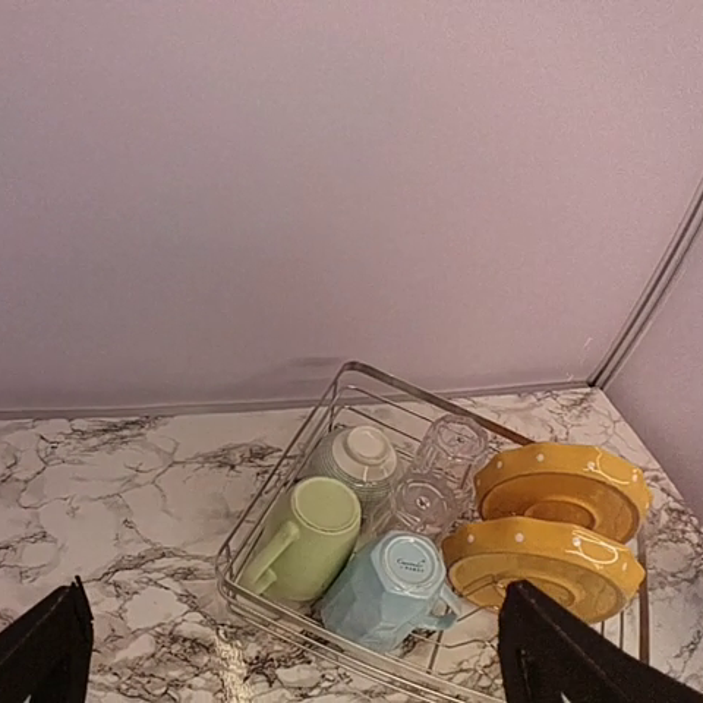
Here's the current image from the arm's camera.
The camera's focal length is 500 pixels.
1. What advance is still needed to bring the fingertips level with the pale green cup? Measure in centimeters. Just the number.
21.1
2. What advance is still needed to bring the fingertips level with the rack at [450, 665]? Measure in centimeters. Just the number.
18.0
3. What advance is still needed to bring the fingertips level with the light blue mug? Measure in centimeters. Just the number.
16.2
